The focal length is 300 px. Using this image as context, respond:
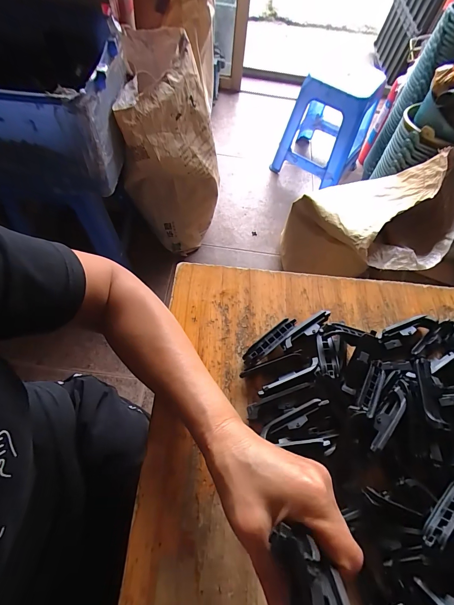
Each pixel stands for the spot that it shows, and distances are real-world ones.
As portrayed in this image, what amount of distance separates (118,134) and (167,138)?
0.471 ft

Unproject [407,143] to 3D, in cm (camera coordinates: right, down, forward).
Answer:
(59.5, -52.5, 100.3)

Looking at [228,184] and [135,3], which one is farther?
[228,184]

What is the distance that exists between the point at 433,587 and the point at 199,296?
333mm

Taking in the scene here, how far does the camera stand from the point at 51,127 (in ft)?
1.997

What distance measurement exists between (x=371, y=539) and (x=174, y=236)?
1106mm

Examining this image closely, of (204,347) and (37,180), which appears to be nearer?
(204,347)

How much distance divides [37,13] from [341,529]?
1.119 m

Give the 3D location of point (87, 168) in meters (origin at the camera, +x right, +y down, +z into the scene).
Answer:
(-0.325, -0.313, 0.710)

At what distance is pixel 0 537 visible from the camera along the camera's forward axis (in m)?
0.218

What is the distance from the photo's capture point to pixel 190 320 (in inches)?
13.91

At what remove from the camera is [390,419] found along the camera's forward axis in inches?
11.37

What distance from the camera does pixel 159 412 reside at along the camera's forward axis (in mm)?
293

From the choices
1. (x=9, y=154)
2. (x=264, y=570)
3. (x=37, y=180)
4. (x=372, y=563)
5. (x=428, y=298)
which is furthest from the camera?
(x=37, y=180)

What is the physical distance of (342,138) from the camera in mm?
1387

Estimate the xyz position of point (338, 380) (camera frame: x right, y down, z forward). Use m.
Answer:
(0.114, 0.079, 0.311)

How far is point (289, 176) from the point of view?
1554 mm

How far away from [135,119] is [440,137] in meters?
0.901

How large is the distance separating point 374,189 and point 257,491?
1.109 m

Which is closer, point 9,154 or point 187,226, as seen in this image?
point 9,154

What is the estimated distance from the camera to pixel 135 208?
1.097m

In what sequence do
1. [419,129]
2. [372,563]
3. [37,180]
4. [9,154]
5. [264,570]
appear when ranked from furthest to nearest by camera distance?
[419,129] > [37,180] > [9,154] > [372,563] > [264,570]

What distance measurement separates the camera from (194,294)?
369mm
